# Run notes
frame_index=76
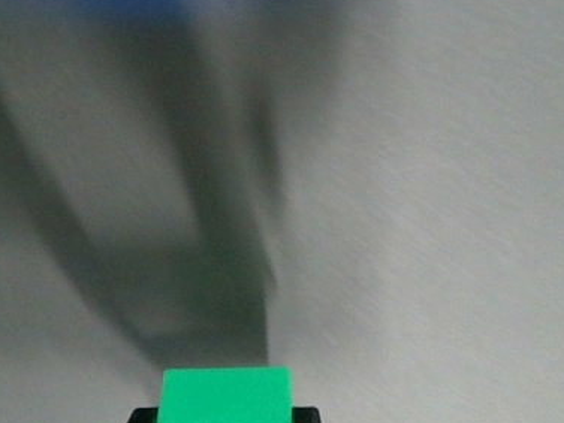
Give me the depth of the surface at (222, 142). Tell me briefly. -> About 13.0 centimeters from the camera.
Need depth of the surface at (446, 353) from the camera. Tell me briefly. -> The depth is 18.0 centimeters.
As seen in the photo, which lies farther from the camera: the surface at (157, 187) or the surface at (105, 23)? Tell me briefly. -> the surface at (157, 187)
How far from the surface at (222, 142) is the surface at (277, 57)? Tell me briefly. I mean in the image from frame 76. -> Close to 2.3 centimeters.
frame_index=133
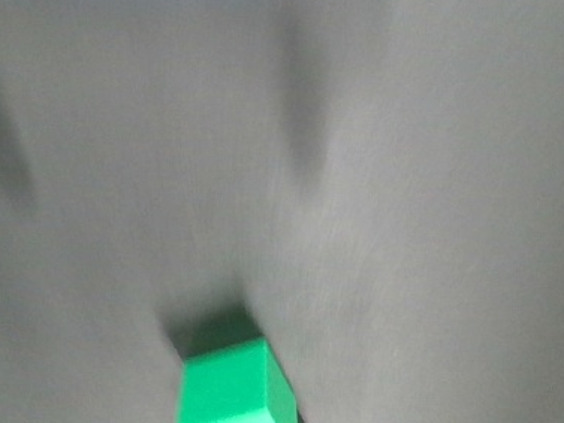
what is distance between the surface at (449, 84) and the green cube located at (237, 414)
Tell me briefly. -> roughly 12.6 centimeters
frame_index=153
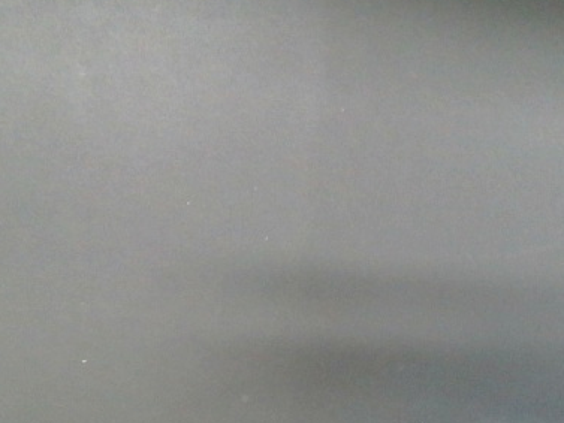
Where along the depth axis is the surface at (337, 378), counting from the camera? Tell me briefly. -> About 56.6 centimeters.
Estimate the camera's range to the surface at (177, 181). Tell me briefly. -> I'd say 53.3 centimeters.
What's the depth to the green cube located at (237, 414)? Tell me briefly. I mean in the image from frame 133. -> I'd say 19.0 centimeters.
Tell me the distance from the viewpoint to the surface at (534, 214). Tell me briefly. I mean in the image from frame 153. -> About 56.1 centimeters.
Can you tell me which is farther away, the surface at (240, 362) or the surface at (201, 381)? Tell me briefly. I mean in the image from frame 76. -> That would be the surface at (240, 362).
